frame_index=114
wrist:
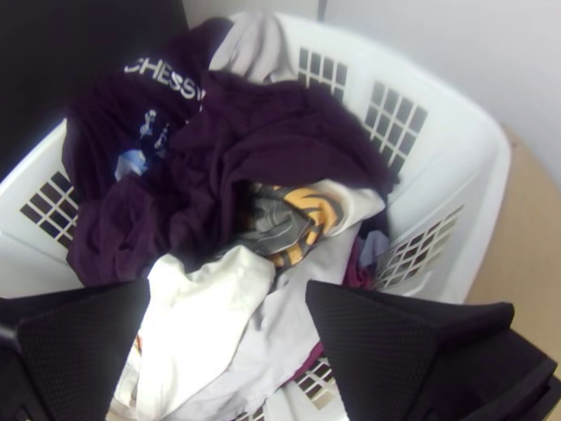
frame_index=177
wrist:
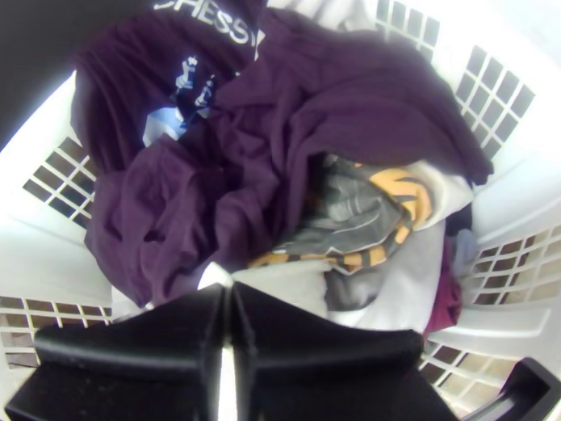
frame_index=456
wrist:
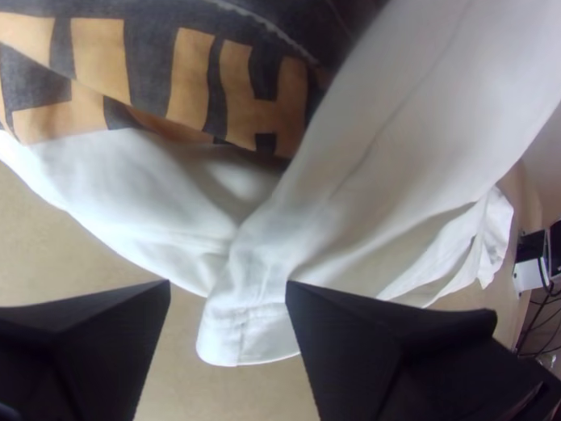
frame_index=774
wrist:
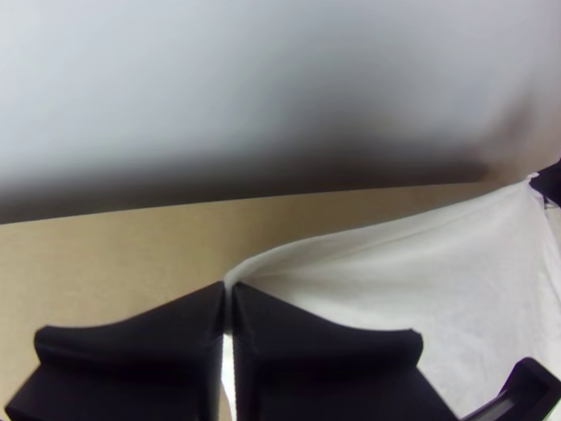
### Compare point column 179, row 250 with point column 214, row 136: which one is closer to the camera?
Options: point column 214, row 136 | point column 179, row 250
point column 179, row 250

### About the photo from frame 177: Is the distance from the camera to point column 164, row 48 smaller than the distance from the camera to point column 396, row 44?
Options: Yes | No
Yes

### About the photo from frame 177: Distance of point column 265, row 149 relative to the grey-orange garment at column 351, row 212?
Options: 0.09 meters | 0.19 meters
0.09 meters

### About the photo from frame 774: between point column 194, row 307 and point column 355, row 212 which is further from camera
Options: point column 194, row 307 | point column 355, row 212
point column 355, row 212

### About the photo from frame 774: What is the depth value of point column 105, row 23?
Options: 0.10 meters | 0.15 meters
0.15 meters

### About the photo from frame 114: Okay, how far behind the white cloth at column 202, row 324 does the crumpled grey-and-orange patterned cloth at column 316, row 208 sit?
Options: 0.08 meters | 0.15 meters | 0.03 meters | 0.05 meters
0.08 meters

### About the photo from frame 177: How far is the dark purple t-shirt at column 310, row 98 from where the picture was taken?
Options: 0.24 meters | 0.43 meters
0.24 meters

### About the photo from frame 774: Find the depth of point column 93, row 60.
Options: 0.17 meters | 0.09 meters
0.17 meters

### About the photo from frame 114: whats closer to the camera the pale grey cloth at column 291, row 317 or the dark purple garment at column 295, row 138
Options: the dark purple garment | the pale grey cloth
the pale grey cloth

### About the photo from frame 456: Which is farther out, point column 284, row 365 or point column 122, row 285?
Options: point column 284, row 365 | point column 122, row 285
point column 284, row 365

